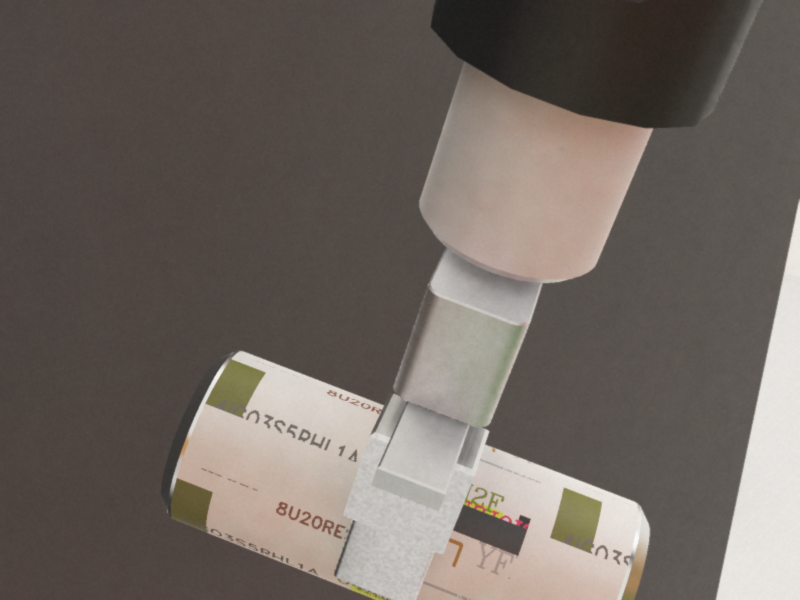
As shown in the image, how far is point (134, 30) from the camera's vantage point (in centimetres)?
39.4

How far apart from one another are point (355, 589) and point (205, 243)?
15.4cm

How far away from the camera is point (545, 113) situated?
0.271 meters

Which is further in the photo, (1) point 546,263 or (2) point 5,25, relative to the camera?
(2) point 5,25

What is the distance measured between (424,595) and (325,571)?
0.029 m

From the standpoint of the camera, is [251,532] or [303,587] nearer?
[251,532]

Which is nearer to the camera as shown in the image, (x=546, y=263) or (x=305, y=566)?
(x=546, y=263)

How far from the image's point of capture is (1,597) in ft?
1.385

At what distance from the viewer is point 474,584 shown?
13.19 inches

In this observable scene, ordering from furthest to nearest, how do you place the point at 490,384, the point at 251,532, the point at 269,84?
the point at 269,84 → the point at 251,532 → the point at 490,384

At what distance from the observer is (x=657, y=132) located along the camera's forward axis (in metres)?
0.732

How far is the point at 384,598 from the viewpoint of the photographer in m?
0.349

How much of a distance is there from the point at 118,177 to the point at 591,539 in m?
0.193

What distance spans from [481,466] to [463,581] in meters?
0.032

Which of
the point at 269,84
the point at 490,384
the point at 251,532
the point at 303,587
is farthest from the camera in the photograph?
the point at 303,587

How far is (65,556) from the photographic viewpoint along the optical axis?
44.1 centimetres

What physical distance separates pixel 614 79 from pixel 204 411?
15.2 centimetres

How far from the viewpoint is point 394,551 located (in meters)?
0.322

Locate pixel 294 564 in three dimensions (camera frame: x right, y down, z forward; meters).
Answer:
(-0.030, 0.076, 0.352)

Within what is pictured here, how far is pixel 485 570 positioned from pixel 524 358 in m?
0.354

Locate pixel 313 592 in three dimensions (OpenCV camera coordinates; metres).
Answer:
(-0.041, 0.138, 0.581)

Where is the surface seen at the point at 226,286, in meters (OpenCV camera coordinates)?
(-0.066, -0.005, 0.466)

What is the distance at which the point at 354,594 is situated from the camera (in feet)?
2.008
